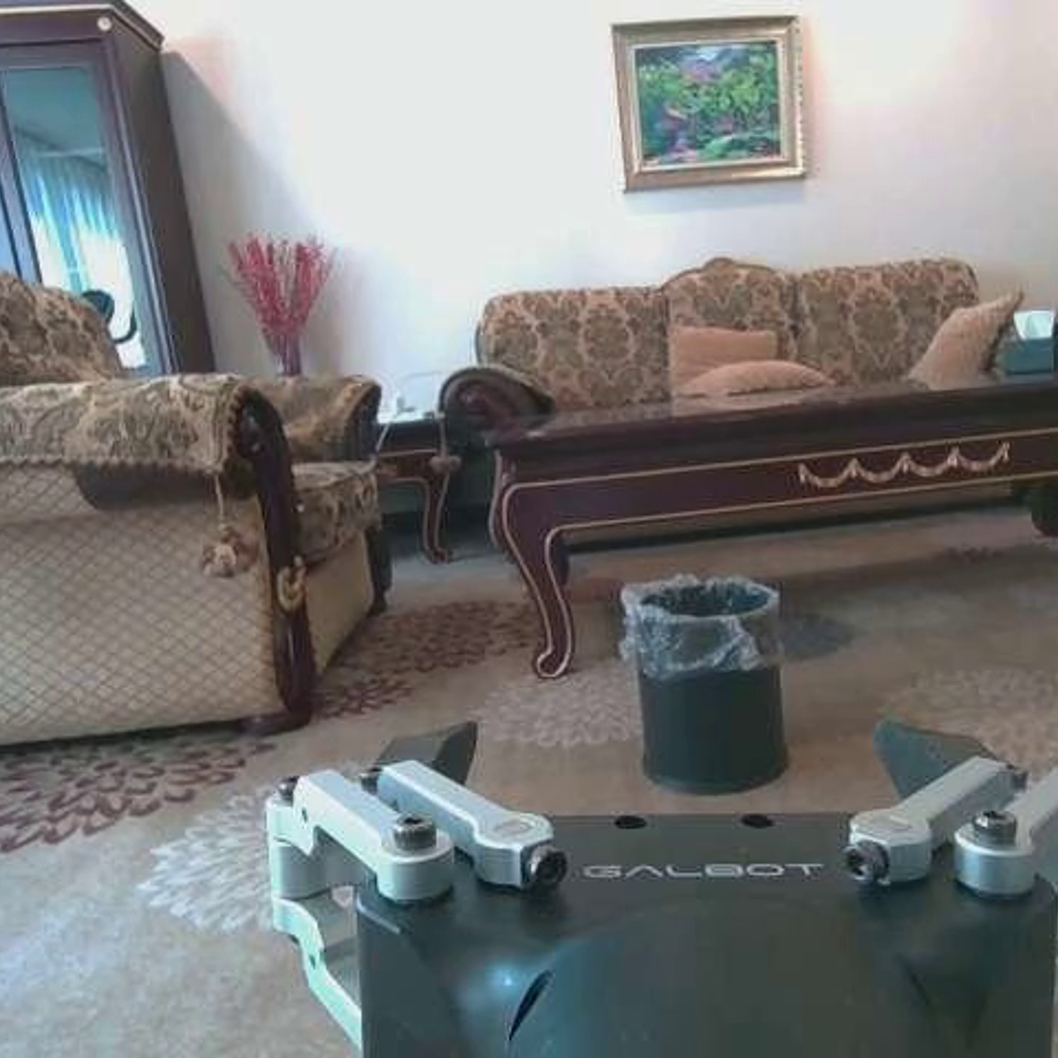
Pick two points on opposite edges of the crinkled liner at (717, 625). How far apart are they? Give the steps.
Actual size ≈ 22.3 cm
Edges: (623, 630), (778, 623)
Apparent size = √((778 - 623)² + (630 - 623)²) = 155 px
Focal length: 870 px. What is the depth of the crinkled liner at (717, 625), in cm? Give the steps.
Distance = focal length × actual size / apparent size = 870 × 22.3 / 155 = 125.2 cm
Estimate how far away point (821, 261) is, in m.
3.811
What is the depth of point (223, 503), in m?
1.434
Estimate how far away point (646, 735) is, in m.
1.316
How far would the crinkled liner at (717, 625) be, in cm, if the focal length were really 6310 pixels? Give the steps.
Distance = focal length × actual size / apparent size = 6310 × 22.3 / 155 = 907.8 cm
